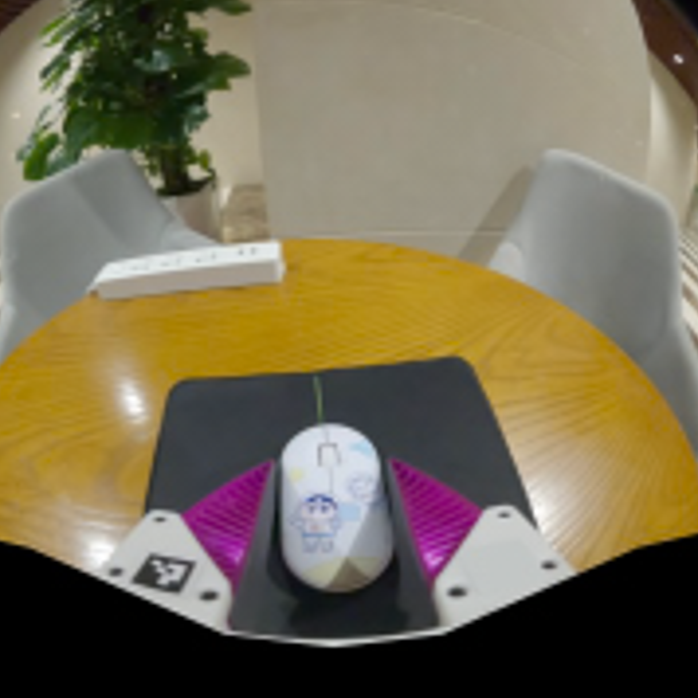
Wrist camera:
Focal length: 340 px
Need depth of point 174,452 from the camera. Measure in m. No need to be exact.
0.21 m
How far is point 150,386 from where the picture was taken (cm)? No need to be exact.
25 cm
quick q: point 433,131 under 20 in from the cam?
no
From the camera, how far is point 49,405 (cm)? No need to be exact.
22 cm
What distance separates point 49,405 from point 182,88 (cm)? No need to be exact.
111 cm
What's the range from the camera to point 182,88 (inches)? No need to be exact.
31 in
